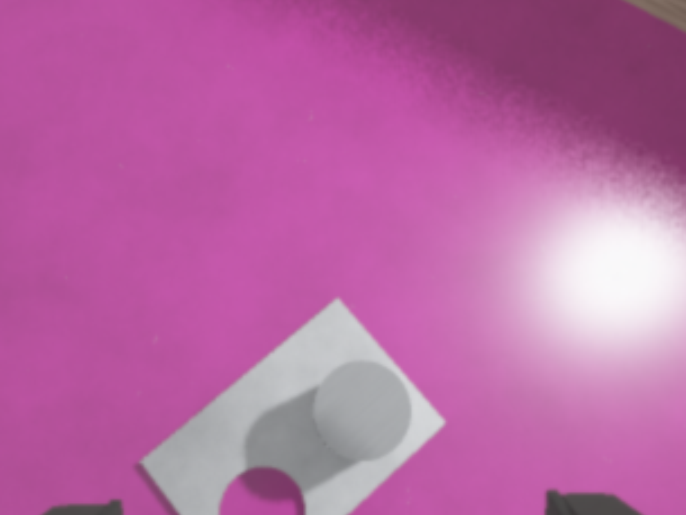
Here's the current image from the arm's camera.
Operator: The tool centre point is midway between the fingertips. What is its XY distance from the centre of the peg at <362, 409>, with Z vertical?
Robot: 3 centimetres.
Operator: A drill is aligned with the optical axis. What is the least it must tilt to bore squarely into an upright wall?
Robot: 74 degrees.
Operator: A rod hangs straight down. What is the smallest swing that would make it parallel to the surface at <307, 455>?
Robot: 90 degrees.
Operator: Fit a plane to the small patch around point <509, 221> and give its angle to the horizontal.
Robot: 0 degrees.
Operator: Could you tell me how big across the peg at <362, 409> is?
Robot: 5 centimetres.
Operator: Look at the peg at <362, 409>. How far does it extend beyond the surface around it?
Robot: 5 centimetres.
